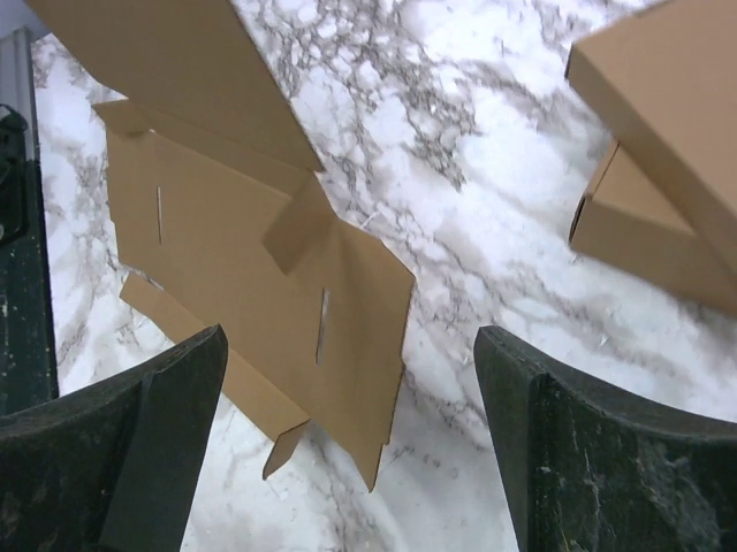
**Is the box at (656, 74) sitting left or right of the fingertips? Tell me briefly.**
Right, as far as I can tell.

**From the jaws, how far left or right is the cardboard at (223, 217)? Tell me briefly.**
Best guess: 8.3cm left.

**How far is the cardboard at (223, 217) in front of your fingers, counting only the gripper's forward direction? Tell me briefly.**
13.1cm along the approach axis.

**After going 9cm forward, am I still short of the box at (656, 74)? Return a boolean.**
true

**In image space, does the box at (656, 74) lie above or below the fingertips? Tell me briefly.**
The box at (656, 74) appears above the fingertips in the picture.

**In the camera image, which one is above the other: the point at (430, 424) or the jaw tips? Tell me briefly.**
In the camera image, the jaw tips are above the point at (430, 424).

